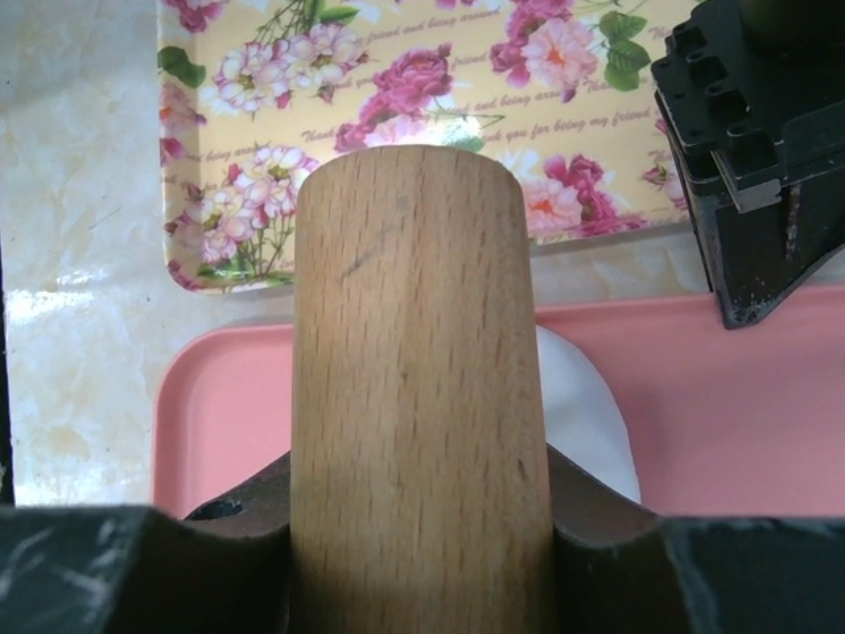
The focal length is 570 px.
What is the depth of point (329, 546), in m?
0.066
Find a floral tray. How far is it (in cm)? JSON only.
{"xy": [308, 79], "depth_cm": 26.2}
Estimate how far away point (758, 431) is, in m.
0.210
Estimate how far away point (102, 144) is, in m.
0.282
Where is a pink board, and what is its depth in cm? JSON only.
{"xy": [806, 415], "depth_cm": 20.8}
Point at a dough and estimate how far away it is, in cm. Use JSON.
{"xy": [588, 435], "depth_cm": 21.1}
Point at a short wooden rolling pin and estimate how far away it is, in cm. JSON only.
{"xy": [420, 501], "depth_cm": 6.5}
